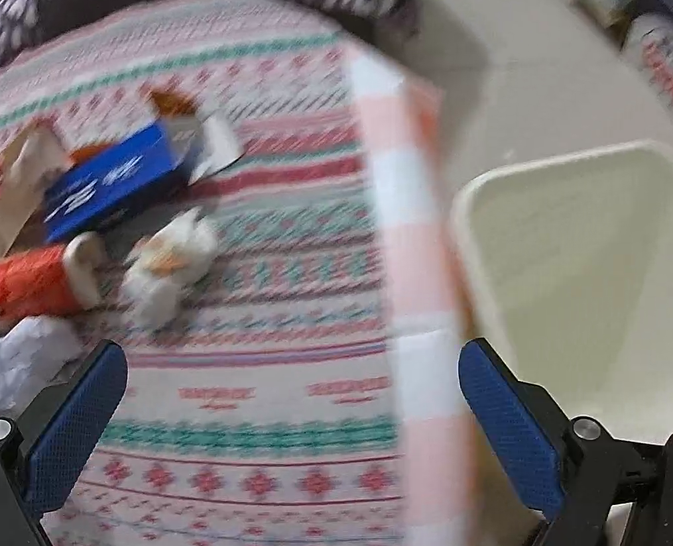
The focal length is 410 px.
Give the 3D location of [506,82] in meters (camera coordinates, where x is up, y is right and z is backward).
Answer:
(0.331, 0.314, -0.633)

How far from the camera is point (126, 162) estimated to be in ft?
0.811

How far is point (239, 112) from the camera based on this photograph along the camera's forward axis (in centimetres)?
29.6

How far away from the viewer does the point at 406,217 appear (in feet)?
0.798

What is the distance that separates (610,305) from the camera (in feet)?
1.180

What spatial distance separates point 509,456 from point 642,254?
0.344 m

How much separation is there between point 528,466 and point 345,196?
0.665 feet

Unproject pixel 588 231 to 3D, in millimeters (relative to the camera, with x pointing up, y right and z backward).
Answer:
(30, 221, -307)

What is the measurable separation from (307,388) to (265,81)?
0.799 feet

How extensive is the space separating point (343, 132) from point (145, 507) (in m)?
0.274

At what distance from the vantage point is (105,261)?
10.08 inches

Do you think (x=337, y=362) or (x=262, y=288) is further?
(x=262, y=288)

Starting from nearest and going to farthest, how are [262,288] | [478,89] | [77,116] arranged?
1. [262,288]
2. [77,116]
3. [478,89]

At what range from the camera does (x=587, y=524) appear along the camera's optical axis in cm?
4.7

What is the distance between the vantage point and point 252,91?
30.4cm

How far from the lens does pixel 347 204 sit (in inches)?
9.83

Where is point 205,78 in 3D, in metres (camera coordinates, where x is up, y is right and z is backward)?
(0.171, -0.114, -0.319)

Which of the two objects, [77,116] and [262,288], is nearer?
[262,288]

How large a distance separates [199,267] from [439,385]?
148 mm

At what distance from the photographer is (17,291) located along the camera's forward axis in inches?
7.46

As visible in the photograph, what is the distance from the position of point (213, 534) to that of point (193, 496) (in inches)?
0.95

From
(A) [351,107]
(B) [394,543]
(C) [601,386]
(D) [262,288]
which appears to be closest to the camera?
(B) [394,543]
